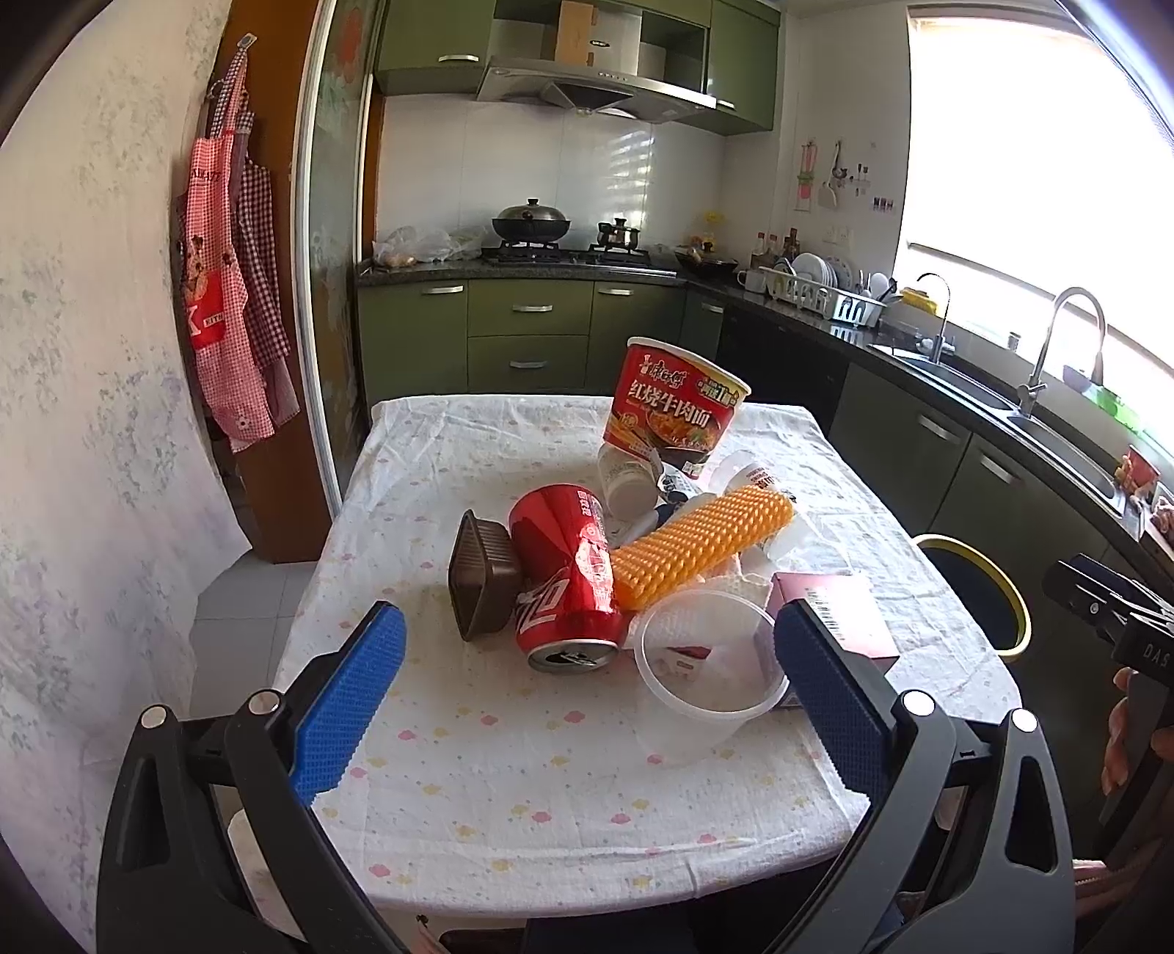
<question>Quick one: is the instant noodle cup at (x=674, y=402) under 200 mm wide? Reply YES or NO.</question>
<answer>YES</answer>
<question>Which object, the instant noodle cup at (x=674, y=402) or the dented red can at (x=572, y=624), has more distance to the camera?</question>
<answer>The instant noodle cup</answer>
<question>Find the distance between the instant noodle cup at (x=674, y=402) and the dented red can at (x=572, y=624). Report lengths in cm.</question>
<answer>23.2 cm</answer>
